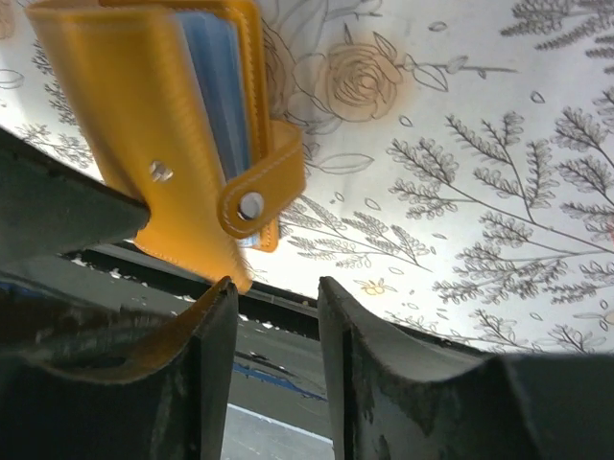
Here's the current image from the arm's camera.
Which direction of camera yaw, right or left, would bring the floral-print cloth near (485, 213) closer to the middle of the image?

Right

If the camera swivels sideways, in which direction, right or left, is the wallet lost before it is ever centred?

Right

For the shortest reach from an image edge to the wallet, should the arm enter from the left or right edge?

Left

